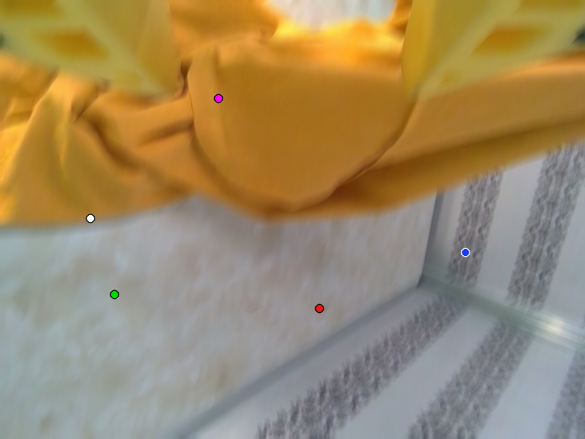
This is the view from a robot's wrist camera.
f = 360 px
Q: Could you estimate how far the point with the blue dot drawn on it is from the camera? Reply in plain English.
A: That's 32.6 inches.
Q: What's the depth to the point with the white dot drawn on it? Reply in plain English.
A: The depth is 10.8 inches.
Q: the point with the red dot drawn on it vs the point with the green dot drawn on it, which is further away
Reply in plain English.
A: The point with the red dot drawn on it is the farther one.
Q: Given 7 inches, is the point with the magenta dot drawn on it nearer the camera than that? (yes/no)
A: no
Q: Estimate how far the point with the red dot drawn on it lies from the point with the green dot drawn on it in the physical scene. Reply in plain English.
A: 12.7 inches or so.
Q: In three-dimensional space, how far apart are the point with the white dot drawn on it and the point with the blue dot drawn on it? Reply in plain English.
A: Approximately 31.1 inches.
